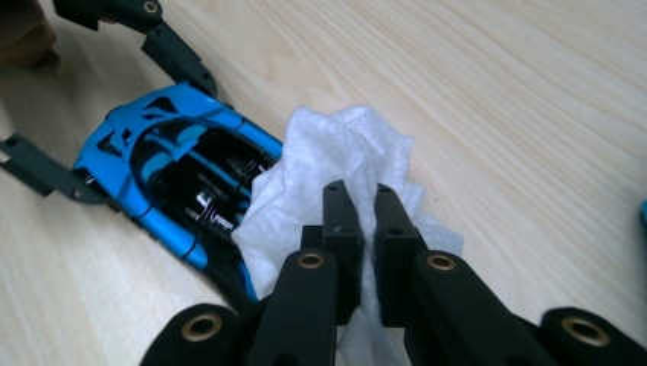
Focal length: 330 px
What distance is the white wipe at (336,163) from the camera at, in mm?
About 94 millimetres
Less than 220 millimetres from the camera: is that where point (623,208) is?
Yes
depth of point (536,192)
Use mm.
About 159 millimetres
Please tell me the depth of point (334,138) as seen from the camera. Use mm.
About 94 millimetres
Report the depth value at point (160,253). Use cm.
About 14.3 centimetres
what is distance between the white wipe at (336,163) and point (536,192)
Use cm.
About 11.9 centimetres
